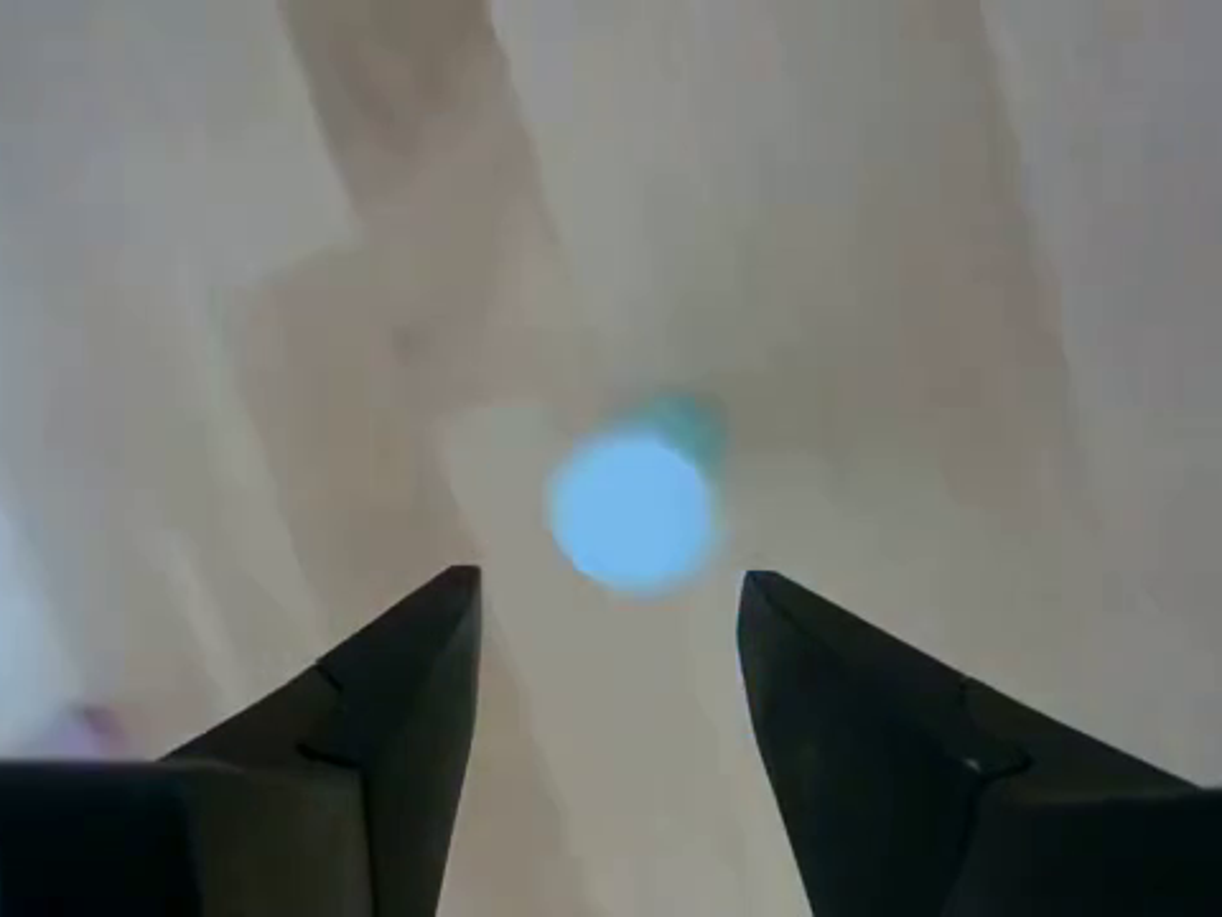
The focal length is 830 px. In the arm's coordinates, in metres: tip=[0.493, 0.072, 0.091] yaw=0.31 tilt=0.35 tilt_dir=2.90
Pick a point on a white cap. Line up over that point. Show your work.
White cap: at (637, 510)
Going straight down, the gripper lands at: (650, 557)
Gap right in the picture ≈ -0.002 m
Gap up in the picture ≈ 0.008 m
Picture right, in the arm's axes = (cos(yaw), sin(yaw)) = (cos(0.31), sin(0.31)) = (0.952, 0.305)
Picture up, in the arm's axes = (-sin(yaw), cos(yaw)) = (-0.305, 0.952)
Move = gap right * picture right + gap up * picture up = -0.002 * (0.952, 0.305) + 0.008 * (-0.305, 0.952) = (-0.004, 0.007) m
Target = tip + move = (0.493, 0.072) + (-0.004, 0.007) = (0.489, 0.079) m
Distance to move = sqrt((-0.004)^2 + 0.007^2) = 0.008 m
Lined up already (within 0.02 m)? 0.008 < 0.02, so yes
